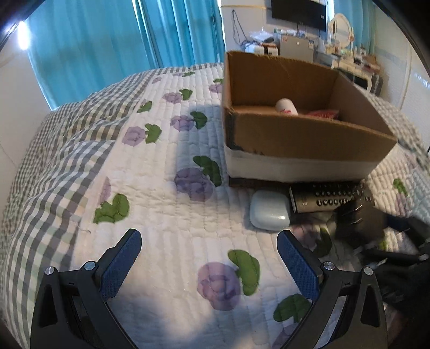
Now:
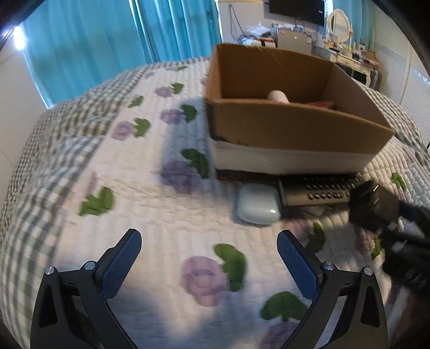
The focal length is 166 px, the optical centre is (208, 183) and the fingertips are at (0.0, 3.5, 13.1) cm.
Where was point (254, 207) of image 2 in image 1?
[265, 213]
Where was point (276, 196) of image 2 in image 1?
[287, 202]
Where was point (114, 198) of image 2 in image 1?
[129, 205]
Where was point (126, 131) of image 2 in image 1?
[137, 137]
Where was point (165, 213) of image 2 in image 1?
[180, 220]
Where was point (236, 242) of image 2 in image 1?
[249, 248]
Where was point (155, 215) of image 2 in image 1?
[170, 222]
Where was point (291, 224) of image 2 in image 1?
[300, 230]
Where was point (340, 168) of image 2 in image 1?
[346, 176]
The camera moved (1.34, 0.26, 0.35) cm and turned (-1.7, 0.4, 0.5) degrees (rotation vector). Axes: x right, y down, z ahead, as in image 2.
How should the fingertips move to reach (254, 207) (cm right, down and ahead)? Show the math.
In image 1: (265, 213)
Lens distortion: too large to triangulate
Depth by eye ≈ 16.8 cm
Right of the camera = (x − centre x) × depth / focal length = (254 − 208) × 16.8 / 166 = 4.7 cm
Down from the camera = (y − centre y) × depth / focal length = (207 − 183) × 16.8 / 166 = 2.4 cm
From the fingertips = (right, down, depth) − fingertips = (4.7, 2.4, 16.8) − (0.0, 3.5, 13.1) = (4.7, -1.1, 3.7) cm
Between the fingers? no
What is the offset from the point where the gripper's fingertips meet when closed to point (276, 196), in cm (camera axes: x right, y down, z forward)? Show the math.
In image 1: (287, 202)
Lens distortion: small
Corrected for the turn = (287, 202) rotated by (1.7, -0.4, -0.5) degrees = (285, 196)
Shift in x = 285 − 276 = 9 px, too small to triangulate
Depth by eye ≈ 17.1 cm
Right of the camera ≈ 7.5 cm
Down from the camera ≈ 1.3 cm
From the fingertips = (right, down, depth) − fingertips = (7.5, 1.3, 17.1) − (0.0, 3.5, 13.1) = (7.5, -2.2, 4.0) cm
Between the fingers? no
